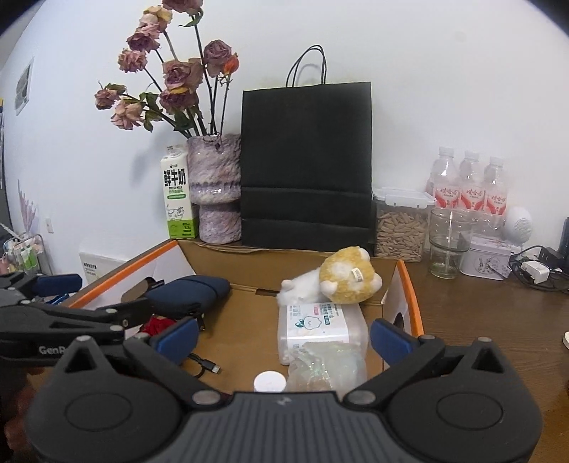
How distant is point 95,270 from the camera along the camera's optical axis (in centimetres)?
100.5

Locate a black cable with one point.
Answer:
(206, 363)

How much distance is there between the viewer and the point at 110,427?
0.037 meters

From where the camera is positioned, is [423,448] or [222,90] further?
[222,90]

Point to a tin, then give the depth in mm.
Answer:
[487, 258], 386 mm

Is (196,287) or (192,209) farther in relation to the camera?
(192,209)

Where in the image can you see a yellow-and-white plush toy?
(341, 276)

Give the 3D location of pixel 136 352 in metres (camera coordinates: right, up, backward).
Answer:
(-0.049, -0.031, -0.072)

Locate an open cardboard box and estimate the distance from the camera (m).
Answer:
(409, 285), 0.247 m

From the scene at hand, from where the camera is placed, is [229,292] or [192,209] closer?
[229,292]

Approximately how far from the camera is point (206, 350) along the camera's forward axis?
273 millimetres

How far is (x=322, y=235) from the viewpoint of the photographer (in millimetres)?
497

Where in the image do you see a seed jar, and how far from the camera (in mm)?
(402,224), 448 mm

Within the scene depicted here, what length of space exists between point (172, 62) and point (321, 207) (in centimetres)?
40.0

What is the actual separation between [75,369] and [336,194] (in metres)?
0.458

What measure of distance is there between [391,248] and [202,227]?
41.4 cm

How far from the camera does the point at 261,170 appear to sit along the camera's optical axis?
0.493m

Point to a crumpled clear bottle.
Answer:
(320, 370)

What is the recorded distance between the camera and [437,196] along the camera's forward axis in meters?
0.447

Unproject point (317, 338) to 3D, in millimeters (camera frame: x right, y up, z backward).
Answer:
(28, -72, -228)

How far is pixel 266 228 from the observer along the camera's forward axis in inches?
20.76

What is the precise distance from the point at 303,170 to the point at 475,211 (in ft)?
1.189

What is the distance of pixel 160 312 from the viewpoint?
0.833 feet
